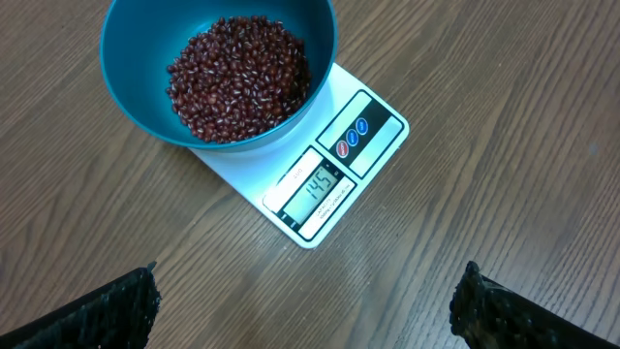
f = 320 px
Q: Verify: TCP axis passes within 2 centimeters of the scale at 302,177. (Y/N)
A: N
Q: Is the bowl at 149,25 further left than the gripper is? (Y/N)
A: Y
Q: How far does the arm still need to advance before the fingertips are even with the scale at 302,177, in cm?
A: 18.0 centimeters along the approach axis.
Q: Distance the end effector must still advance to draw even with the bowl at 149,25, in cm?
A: Estimated 21.1 centimeters.
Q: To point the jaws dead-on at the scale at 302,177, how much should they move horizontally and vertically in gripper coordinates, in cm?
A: The gripper should go 0.7 centimeters left and 5.3 centimeters down.
